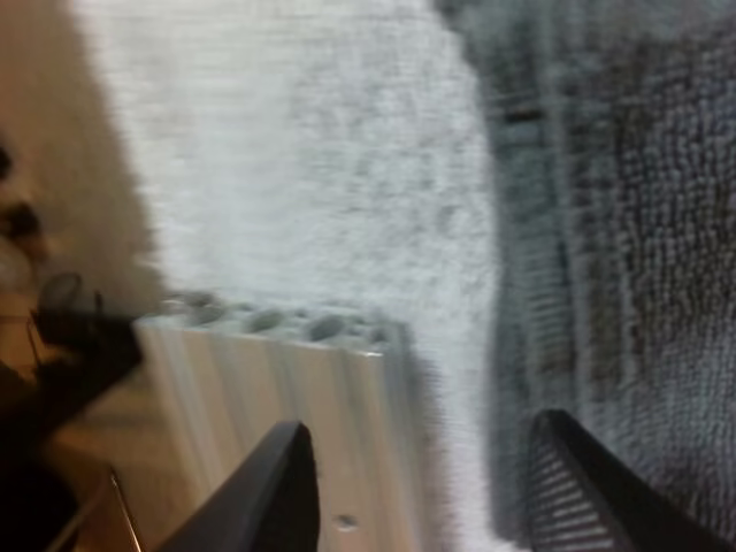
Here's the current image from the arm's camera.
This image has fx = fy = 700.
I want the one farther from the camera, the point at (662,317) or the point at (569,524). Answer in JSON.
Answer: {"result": "point at (662,317)"}
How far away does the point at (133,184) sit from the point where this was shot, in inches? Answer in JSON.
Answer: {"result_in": 6.8}
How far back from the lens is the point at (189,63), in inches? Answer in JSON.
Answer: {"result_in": 5.9}
